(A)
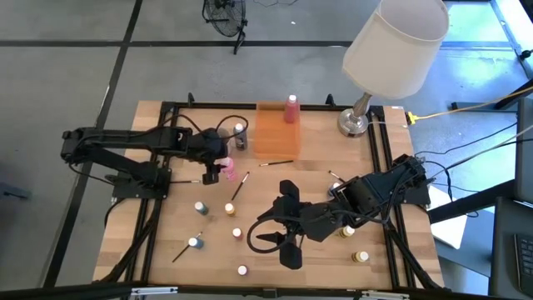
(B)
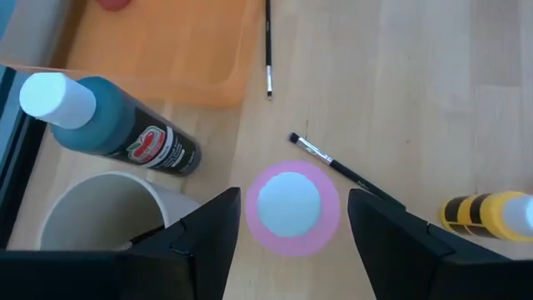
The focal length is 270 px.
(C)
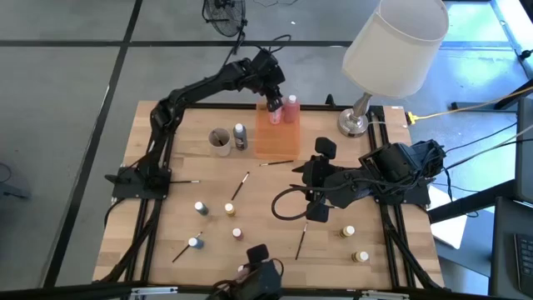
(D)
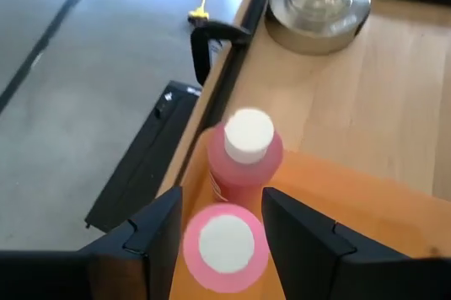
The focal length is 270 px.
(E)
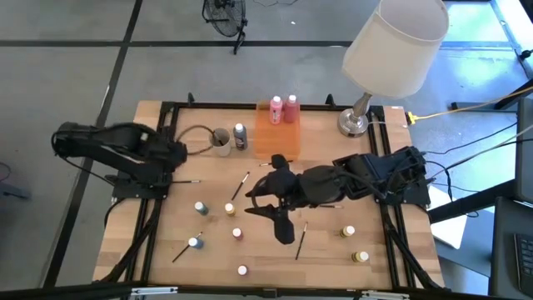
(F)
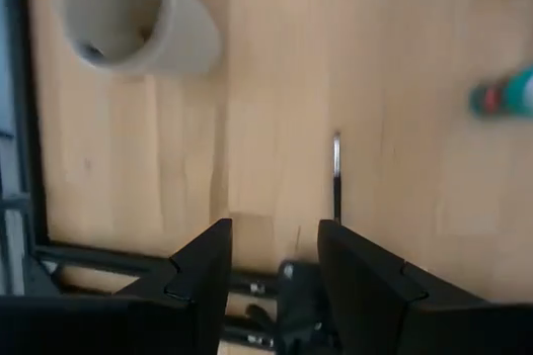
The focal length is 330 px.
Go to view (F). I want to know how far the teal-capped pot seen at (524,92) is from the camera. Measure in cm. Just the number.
18.2
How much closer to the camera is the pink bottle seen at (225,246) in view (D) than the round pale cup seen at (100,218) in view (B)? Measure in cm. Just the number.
6.2
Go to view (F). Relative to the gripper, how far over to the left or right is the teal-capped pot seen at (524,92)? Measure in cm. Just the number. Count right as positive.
14.8
